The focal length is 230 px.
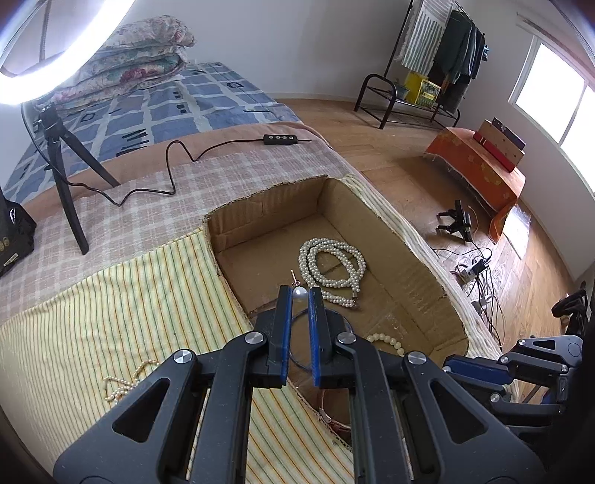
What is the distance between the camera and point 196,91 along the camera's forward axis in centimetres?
63.7

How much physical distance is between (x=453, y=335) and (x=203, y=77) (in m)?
1.169

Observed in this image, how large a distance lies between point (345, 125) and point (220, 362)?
157.2 centimetres

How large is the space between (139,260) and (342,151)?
3.678 ft

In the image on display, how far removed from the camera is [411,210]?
0.948 meters

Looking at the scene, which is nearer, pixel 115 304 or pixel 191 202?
pixel 115 304

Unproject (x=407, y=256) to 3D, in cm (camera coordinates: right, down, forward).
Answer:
(11.9, 2.3, 23.0)

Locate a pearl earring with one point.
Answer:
(299,292)

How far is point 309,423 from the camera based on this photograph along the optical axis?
15.7 centimetres

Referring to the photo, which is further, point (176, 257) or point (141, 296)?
point (176, 257)

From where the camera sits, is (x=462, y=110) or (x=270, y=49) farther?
(x=462, y=110)

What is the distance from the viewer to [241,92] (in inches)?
26.31

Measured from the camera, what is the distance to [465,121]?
2023 millimetres

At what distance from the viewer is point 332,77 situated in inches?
60.87

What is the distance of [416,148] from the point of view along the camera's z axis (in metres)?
1.449

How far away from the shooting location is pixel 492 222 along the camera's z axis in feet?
3.380

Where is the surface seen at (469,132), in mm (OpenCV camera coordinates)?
(1324, -795, 1278)

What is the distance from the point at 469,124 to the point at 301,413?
10.471 feet

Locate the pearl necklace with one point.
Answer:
[331, 266]
